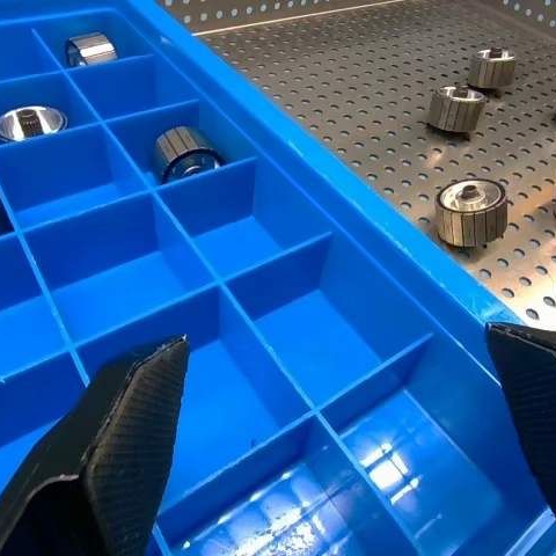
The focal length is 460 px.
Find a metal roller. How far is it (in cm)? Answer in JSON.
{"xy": [473, 205], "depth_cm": 25.2}
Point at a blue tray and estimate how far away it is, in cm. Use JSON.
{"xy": [342, 451], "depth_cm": 13.3}
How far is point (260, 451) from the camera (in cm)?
13.5
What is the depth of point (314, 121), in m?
0.321
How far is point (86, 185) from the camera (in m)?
0.227
